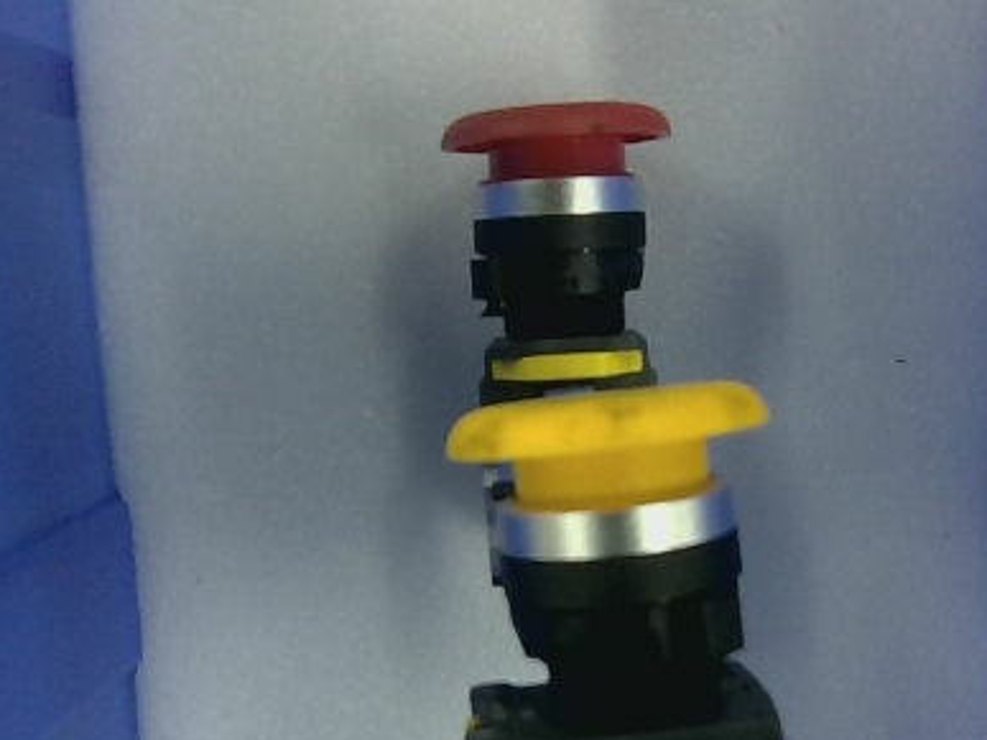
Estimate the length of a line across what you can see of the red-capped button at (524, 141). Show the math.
True span ≈ 3.8 cm
Endpoints: (442, 146), (664, 135)
Span in the image = sqrt((664 - 442)^2 + (146 - 135)^2) = 222 px
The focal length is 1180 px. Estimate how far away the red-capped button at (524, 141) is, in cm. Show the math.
Distance from the camera = focal length * true span / span in the image = 1180 * 3.8 / 222 = 20.2 cm
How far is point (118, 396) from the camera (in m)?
0.24
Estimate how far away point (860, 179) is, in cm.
22.8
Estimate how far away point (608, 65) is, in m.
0.23
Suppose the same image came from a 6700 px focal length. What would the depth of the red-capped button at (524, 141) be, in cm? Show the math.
Distance from the camera = focal length * true span / span in the image = 6700 * 3.8 / 222 = 114.7 cm
